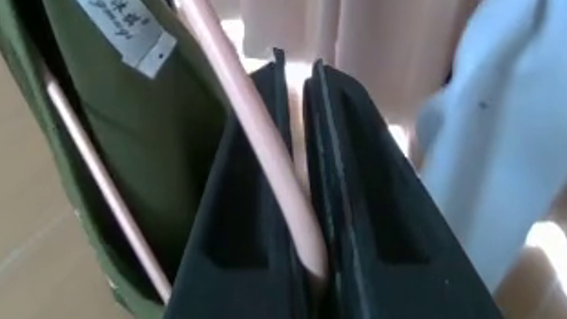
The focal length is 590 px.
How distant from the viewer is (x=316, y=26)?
1075mm

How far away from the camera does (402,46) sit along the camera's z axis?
992 mm

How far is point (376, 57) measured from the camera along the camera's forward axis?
1051mm

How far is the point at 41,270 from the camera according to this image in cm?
117.6

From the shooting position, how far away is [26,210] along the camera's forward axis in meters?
1.242

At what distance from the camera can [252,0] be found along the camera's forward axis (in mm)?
1107

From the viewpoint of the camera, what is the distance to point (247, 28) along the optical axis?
3.925 feet
